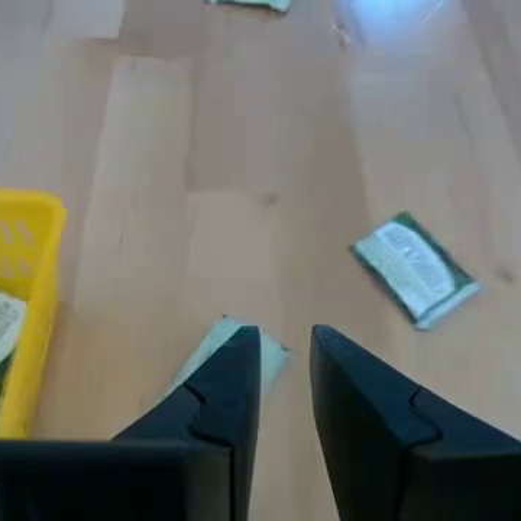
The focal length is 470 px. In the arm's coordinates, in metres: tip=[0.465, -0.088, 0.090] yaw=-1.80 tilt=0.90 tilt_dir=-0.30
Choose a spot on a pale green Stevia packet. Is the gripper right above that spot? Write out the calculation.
Pale green Stevia packet: at (430, 284)
Where the gripper would land: (233, 429)
Gap right in the image ≈ 0.092 m
Gap up in the image ≈ 0.066 m
Image right, in the arm's axes = (cos(yaw), sin(yaw)) = (cos(-1.80), sin(-1.80)) = (-0.227, -0.974)
Image up, in the arm's axes = (-sin(yaw), cos(yaw)) = (0.974, -0.227)
Move = gap right * image right + gap up * image up = 0.092 * (-0.227, -0.974) + 0.066 * (0.974, -0.227) = (0.043, -0.105) m
New position = tip + move = (0.465, -0.088) + (0.043, -0.105) = (0.508, -0.193) m
Distance to move = sqrt(0.043^2 + (-0.105)^2) = 0.113 m
Lined up (within 0.02 m)? 0.113 >= 0.02, so no
